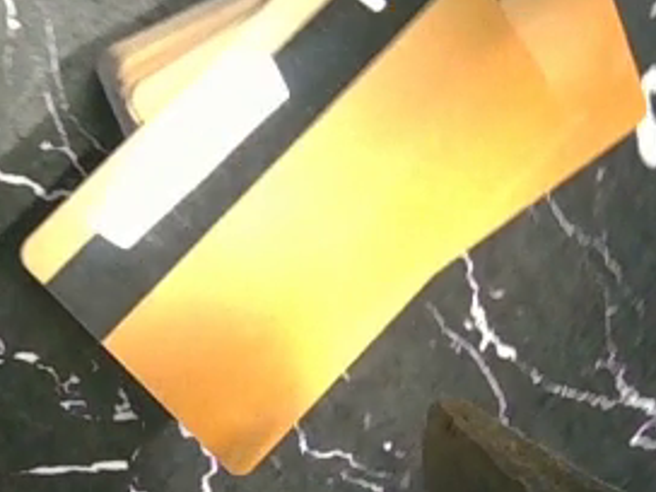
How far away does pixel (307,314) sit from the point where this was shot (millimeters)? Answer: 170
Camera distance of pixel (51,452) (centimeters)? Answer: 17.3
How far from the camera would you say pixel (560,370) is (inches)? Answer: 8.9
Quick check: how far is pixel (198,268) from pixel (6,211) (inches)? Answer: 1.3
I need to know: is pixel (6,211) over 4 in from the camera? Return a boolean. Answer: true
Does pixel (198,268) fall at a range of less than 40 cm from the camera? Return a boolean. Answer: true
